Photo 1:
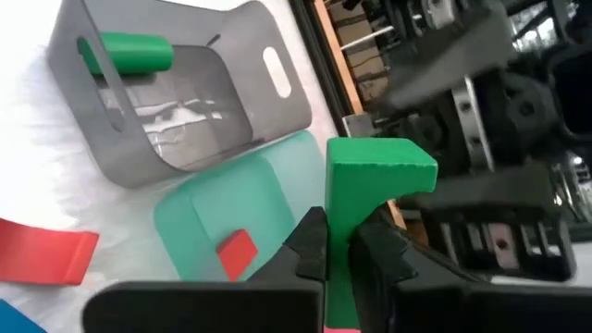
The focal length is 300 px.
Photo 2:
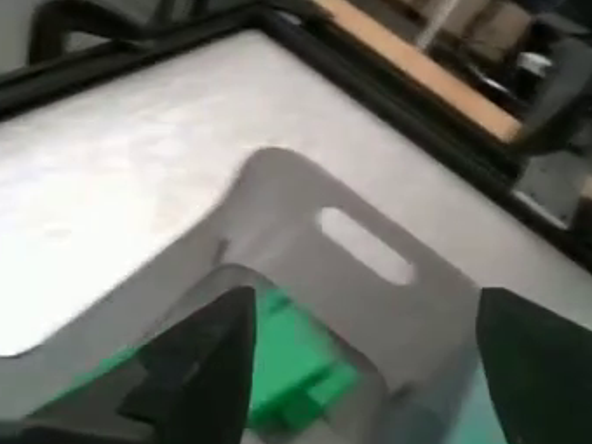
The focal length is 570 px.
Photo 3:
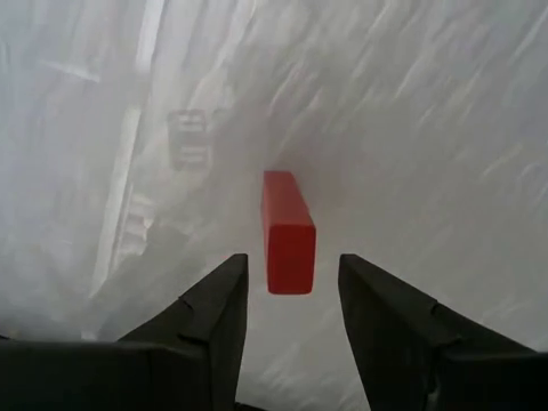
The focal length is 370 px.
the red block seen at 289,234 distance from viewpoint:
0.12 metres
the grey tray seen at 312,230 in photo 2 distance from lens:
0.29 metres
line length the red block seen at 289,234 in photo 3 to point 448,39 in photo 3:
0.13 metres
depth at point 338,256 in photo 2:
0.29 metres
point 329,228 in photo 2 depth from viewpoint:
0.29 metres
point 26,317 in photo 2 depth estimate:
0.26 metres
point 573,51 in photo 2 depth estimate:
0.30 metres
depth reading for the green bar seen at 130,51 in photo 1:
0.22 metres
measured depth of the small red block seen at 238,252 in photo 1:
0.28 metres
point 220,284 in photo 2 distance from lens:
0.31 metres
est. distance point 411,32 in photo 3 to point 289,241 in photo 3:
0.12 metres
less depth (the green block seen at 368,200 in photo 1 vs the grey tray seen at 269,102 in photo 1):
The green block
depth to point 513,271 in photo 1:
0.17 metres
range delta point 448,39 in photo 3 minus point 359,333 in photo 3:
0.09 metres
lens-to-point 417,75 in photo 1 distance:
0.13 metres
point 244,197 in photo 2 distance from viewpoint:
0.29 metres
